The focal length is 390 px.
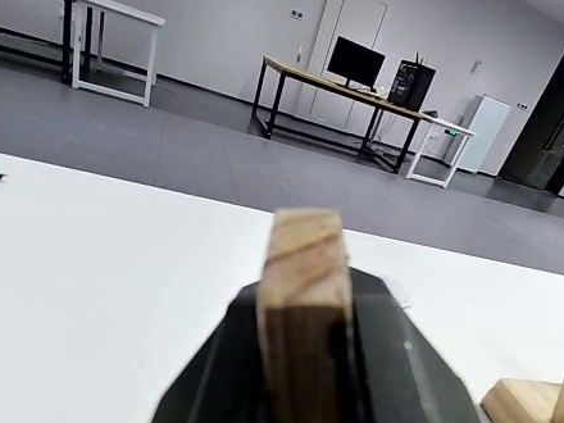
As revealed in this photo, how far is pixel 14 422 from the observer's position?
0.171m

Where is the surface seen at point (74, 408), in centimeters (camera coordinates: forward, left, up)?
(18.6, 10.5, -9.9)

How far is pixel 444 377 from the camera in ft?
0.191

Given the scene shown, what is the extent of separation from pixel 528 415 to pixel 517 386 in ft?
0.095

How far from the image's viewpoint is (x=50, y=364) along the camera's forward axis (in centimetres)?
20.5

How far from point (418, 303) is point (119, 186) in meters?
0.337

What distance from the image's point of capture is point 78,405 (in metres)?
0.187

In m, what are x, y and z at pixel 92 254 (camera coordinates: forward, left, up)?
(0.305, 0.149, -0.034)

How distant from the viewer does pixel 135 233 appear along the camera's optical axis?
1.143ft

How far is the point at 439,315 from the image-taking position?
382 mm

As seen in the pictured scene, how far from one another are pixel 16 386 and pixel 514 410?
304 mm

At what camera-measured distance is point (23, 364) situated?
0.658ft

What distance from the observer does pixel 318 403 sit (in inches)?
2.41

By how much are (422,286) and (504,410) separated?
18.3 cm

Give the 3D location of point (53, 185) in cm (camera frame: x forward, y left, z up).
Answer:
(38.3, 22.0, 2.4)

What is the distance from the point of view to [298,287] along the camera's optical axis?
6.3 centimetres
